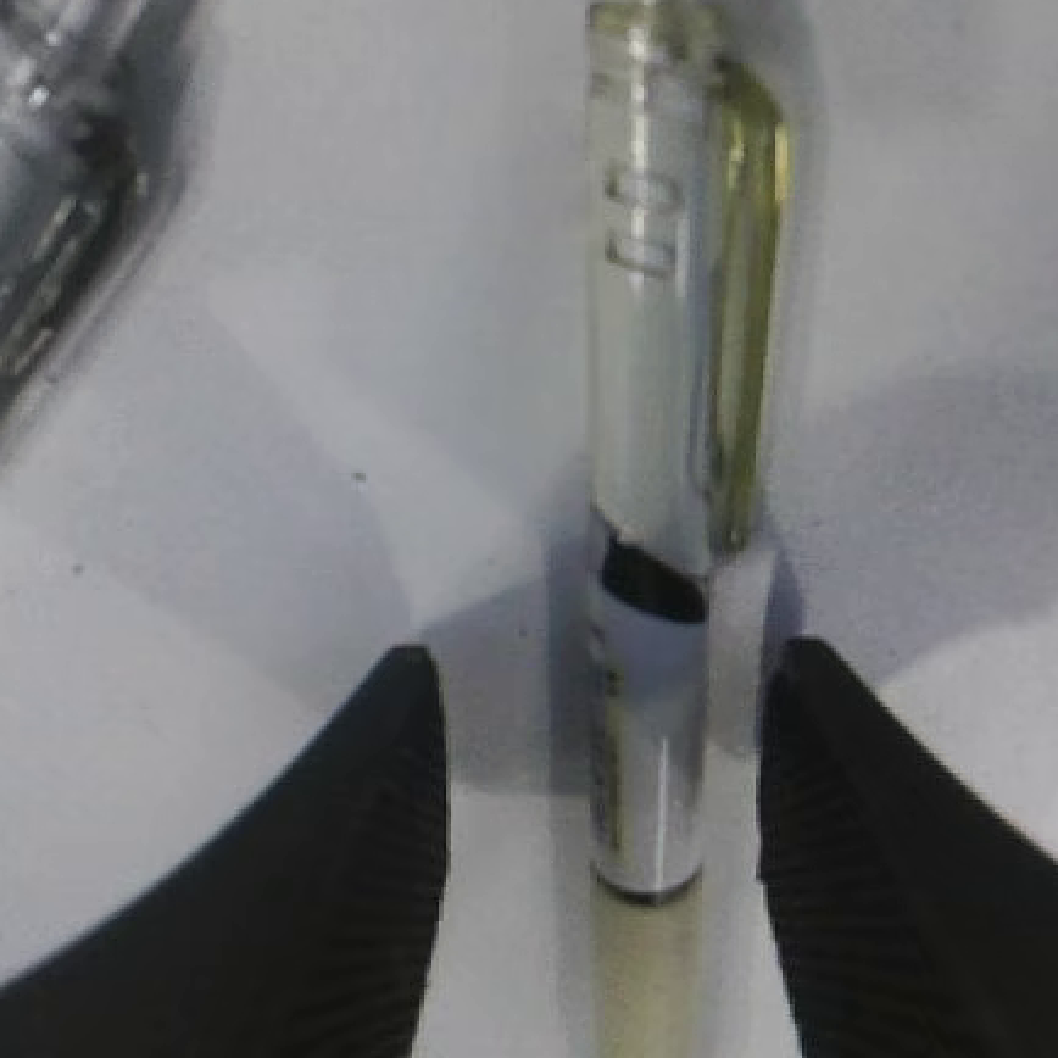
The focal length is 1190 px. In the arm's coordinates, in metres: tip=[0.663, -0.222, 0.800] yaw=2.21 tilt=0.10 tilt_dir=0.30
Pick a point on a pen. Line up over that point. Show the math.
Pen: pixel (15, 198)
Spot straight below the gripper: (597, 677)
Error right in the picture ≈ -0.045 m
Error up in the picture ≈ 0.050 m
Picture right, in the arm's axes = (cos(yaw), sin(yaw)) = (cos(2.21), sin(2.21)) = (-0.597, 0.803)
Picture up, in the arm's axes = (-sin(yaw), cos(yaw)) = (-0.803, -0.597)
Move = error right × picture right + error up × picture up = -0.045 × (-0.597, 0.803) + 0.050 × (-0.803, -0.597) = (-0.013, -0.066) m
New position = tip + move = (0.663, -0.222) + (-0.013, -0.066) = (0.650, -0.288) m
Distance to move = √((-0.013)² + (-0.066)²) = 0.067 m
Lined up before moving (within 0.02 m)? 0.067 ≥ 0.02, so no
